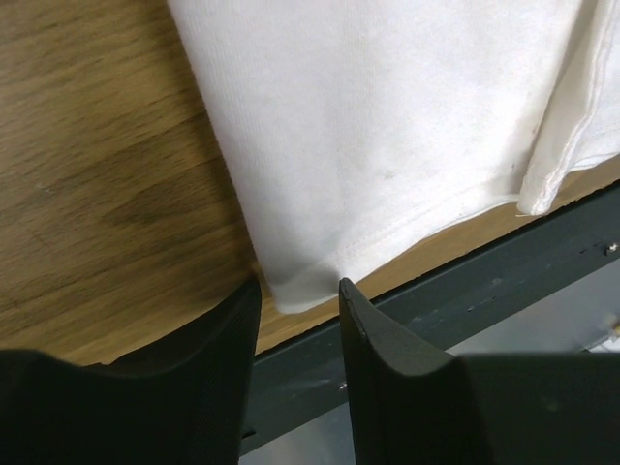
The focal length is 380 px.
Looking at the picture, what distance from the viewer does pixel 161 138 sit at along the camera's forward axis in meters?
0.093

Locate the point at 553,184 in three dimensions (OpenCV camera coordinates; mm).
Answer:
(93, -20, 144)

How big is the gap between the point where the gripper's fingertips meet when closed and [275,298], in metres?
0.010

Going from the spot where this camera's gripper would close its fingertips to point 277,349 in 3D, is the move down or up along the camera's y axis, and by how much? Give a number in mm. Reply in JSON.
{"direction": "down", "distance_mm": 40}

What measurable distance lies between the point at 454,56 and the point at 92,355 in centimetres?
15.7

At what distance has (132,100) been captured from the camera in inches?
3.32

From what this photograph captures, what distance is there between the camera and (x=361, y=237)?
0.145 meters

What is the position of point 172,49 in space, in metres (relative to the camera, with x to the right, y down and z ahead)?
(-0.030, -0.040, 0.081)

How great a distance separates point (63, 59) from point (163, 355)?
0.062 metres

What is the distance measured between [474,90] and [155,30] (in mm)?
93

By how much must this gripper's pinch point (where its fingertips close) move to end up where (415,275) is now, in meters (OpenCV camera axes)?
(0.061, 0.002, 0.053)

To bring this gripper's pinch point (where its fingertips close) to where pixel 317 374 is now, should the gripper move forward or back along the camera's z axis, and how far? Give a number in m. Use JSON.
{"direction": "forward", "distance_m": 0.089}

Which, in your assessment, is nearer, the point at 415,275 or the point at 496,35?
the point at 496,35

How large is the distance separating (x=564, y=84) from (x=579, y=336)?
56.4 cm

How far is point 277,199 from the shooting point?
0.113 metres

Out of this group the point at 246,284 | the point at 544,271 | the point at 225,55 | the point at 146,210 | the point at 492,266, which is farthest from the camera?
the point at 544,271

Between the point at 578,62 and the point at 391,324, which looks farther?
the point at 578,62

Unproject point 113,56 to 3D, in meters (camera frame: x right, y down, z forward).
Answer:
(-0.041, -0.037, 0.077)

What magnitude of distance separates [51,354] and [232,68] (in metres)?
0.116

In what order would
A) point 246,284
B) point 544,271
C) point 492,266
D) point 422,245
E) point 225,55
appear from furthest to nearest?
point 544,271 > point 492,266 > point 422,245 > point 246,284 > point 225,55

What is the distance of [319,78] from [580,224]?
23.6cm

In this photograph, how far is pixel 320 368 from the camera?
23.4 centimetres

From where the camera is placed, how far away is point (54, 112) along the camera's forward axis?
8.0 centimetres

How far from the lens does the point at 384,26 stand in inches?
3.60

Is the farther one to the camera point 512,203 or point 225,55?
point 512,203

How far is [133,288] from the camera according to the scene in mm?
124

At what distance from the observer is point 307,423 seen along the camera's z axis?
0.300 m
